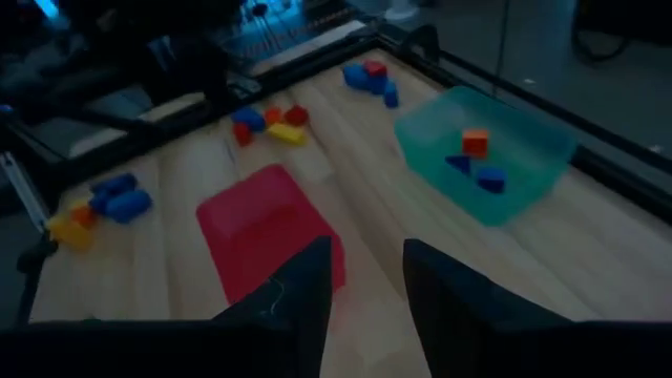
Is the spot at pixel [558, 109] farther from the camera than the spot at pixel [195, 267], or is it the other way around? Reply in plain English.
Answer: Ranking the spot at pixel [558, 109] and the spot at pixel [195, 267] by depth, the farther comes out as the spot at pixel [558, 109].
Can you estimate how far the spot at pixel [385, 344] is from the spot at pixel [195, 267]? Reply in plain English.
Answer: Going straight from the spot at pixel [195, 267] to the spot at pixel [385, 344] covers 27 cm.
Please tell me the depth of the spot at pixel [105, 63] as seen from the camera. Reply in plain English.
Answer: The distance between the lens and the spot at pixel [105, 63] is 91 cm.
